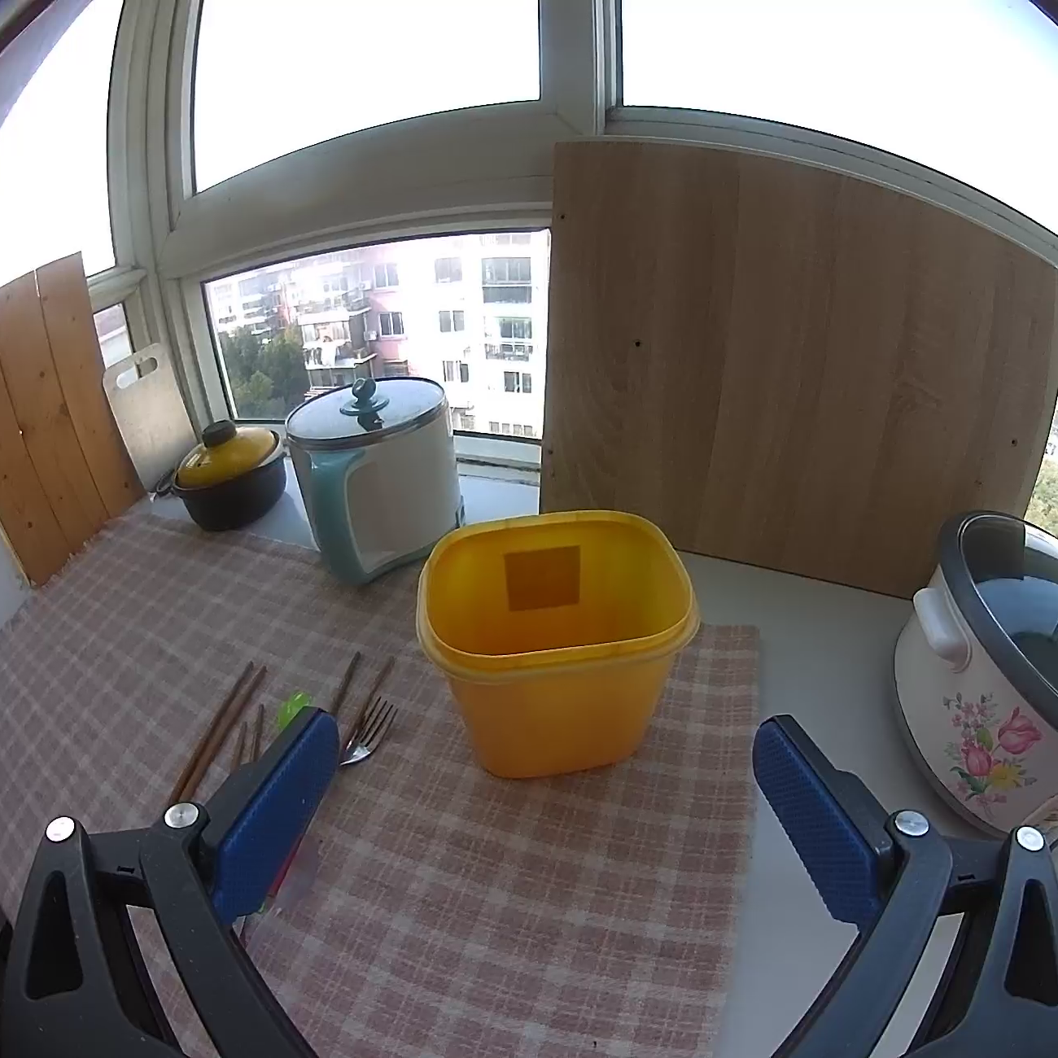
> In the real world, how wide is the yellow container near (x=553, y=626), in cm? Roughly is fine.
The yellow container near (x=553, y=626): about 13 cm.
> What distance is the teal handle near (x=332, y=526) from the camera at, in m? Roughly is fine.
Somewhere near 0.40 m.
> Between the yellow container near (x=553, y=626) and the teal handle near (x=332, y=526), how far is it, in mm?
Roughly 206 mm in a straight line.
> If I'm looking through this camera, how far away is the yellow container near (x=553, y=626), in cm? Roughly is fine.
About 36 cm from the camera.
